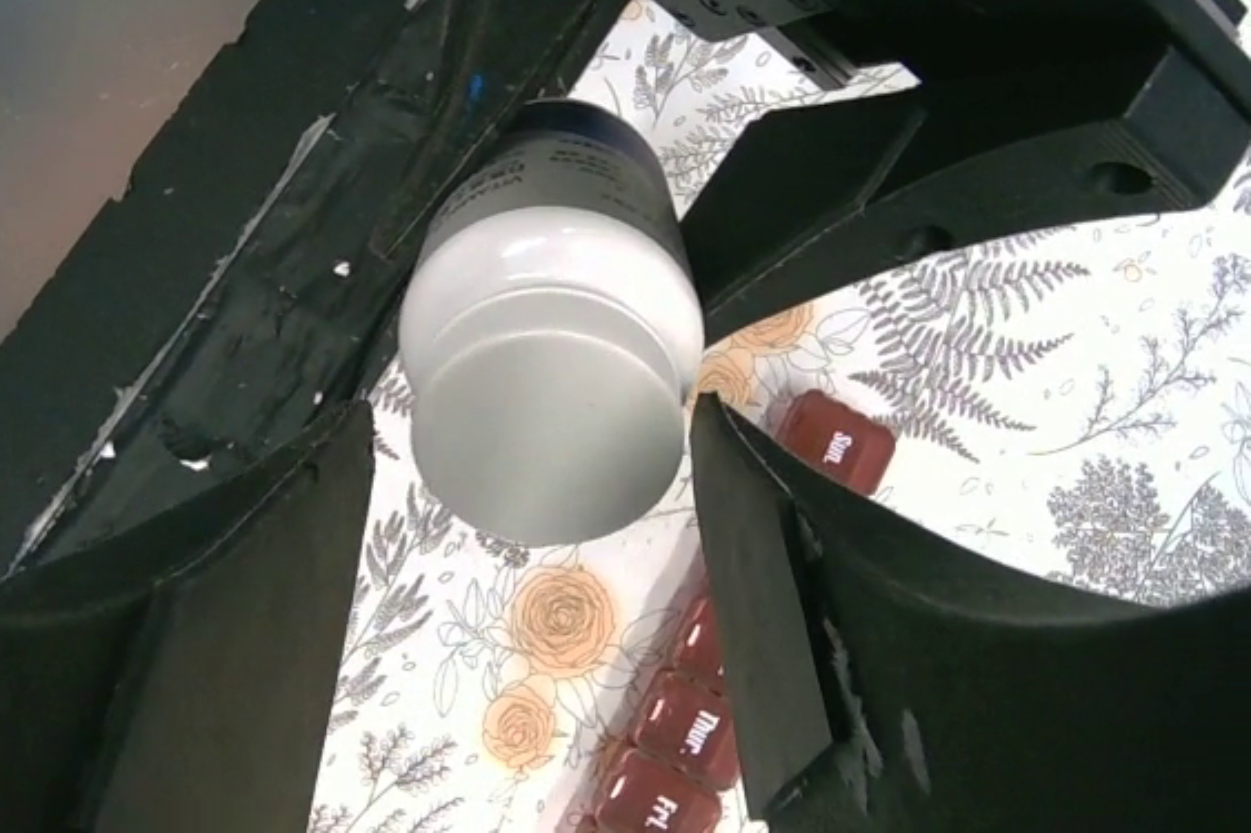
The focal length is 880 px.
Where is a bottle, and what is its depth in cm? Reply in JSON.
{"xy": [552, 316], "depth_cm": 11.9}
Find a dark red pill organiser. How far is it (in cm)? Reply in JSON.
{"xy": [669, 771], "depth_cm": 29.8}
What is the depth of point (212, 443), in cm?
33.6
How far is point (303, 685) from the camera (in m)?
0.106
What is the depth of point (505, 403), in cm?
12.1
